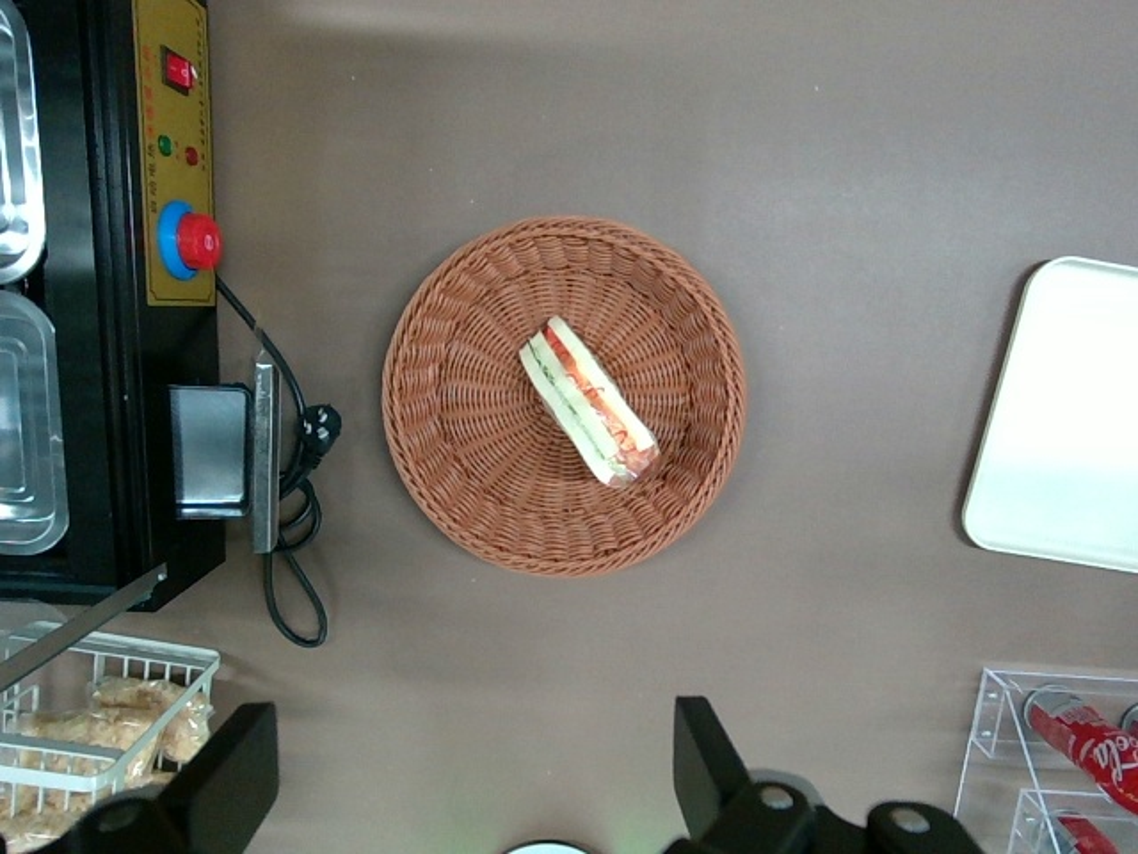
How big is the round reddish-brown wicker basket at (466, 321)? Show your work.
Real span ≈ 29.1 cm
Edges: (381, 396), (744, 396)
Span in the image = 744 - 381 = 363 px
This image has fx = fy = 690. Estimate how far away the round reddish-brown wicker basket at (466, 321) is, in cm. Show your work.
Depth = focal length * real span / span in the image = 690 * 29.1 / 363 = 55.3 cm
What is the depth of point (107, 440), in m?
0.474
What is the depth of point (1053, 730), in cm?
63.3
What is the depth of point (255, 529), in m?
0.541
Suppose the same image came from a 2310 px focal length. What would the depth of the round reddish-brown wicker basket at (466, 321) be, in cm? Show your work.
Depth = focal length * real span / span in the image = 2310 * 29.1 / 363 = 185.2 cm
